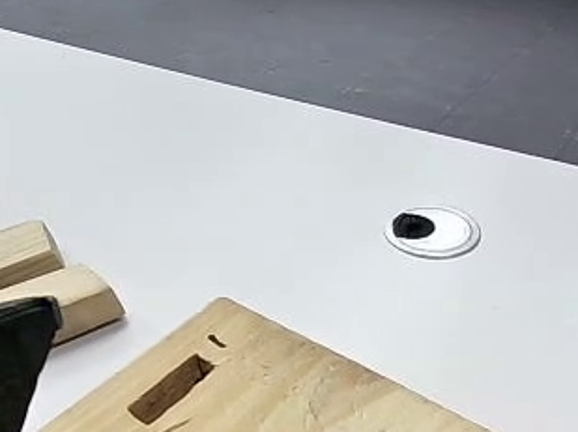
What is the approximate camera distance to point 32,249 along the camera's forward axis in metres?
0.312

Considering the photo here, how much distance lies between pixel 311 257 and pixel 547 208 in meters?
0.158

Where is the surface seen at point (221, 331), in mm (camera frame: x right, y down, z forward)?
(-29, 50, 243)

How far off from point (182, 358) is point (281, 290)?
3.45 inches

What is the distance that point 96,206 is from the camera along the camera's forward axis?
394 mm

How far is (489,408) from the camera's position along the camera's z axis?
0.232 m

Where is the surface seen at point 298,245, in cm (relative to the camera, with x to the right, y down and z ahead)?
(0.6, 1.8, 34.3)

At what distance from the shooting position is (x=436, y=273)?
31.3 centimetres

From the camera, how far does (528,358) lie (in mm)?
255

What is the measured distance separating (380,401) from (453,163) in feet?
0.843

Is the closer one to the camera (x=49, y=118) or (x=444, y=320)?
(x=444, y=320)

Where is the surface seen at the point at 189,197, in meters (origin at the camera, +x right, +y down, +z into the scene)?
(-0.068, -0.012, 0.398)

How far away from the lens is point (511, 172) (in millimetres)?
404

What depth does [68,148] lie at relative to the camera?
18.63 inches

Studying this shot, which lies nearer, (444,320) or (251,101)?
(444,320)

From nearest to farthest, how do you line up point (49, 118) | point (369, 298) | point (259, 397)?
point (259, 397) → point (369, 298) → point (49, 118)

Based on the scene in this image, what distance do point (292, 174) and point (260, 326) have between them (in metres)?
0.191

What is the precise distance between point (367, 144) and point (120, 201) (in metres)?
0.191

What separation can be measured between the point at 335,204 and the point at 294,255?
0.201ft

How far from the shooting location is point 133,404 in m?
0.213

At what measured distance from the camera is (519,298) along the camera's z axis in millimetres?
292

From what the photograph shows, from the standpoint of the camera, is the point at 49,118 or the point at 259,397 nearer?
the point at 259,397

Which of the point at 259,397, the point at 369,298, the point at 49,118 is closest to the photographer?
the point at 259,397
